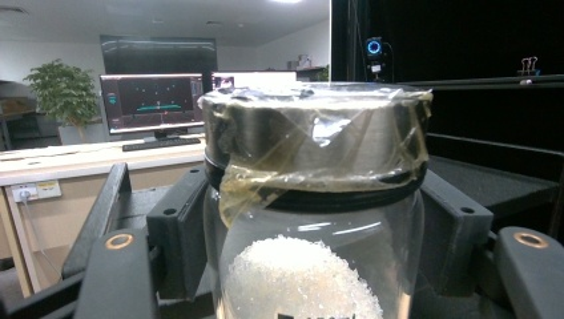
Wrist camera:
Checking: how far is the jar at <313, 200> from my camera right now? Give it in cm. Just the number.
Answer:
6.0
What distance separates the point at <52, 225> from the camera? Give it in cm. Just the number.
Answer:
123.8
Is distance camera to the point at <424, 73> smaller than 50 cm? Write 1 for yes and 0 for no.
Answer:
0
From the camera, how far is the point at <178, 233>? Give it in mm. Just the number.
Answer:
71
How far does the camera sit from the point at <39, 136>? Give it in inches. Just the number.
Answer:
175.2
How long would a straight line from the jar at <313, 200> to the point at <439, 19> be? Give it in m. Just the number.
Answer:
1.260
